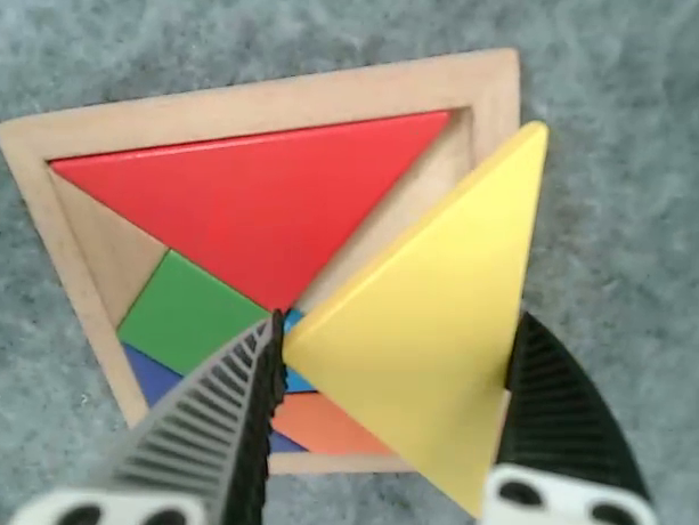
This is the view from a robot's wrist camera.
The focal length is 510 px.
[INFO] sensor-to-large yellow triangle @ (425, 331) distance: 107 mm
[INFO] viewer distance to the point at (603, 462): 77 mm
[INFO] the point at (217, 161) z-depth: 122 mm
[INFO] the point at (370, 364) z-depth: 110 mm
[INFO] straight-line distance the point at (448, 200) to the large yellow triangle @ (425, 331): 28 mm
